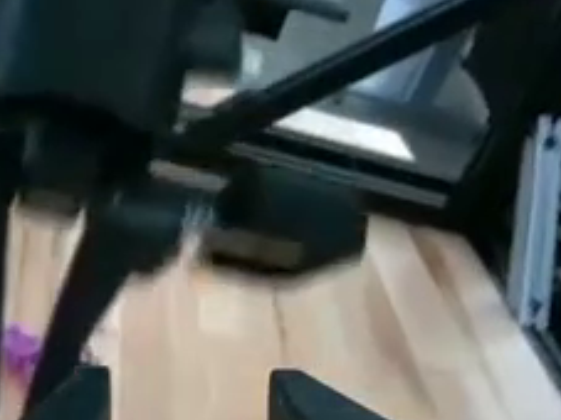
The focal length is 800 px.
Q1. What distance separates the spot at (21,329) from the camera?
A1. 367 mm

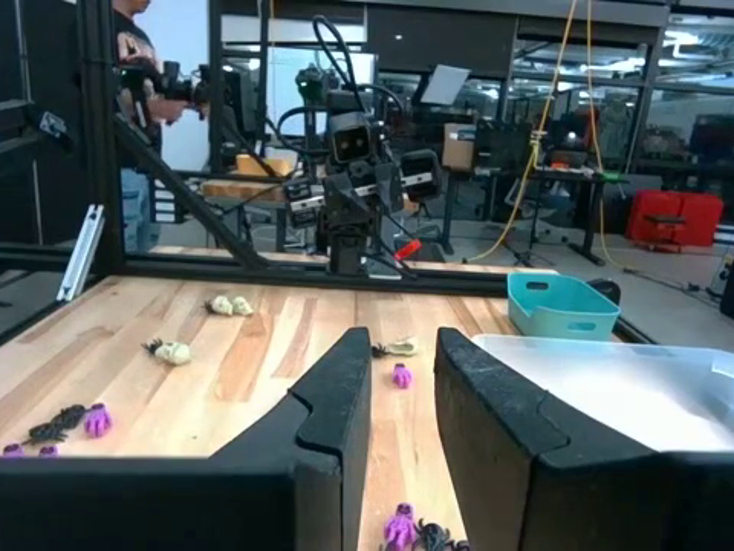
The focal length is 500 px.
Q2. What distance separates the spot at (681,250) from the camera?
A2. 3743 mm

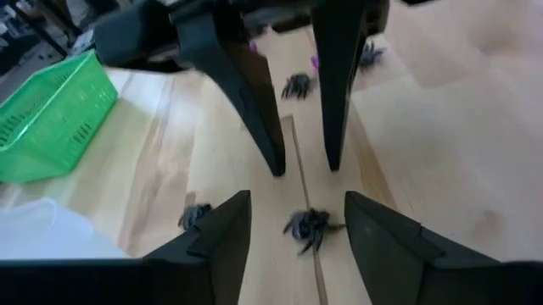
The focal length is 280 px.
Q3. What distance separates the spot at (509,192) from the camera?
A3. 122 mm

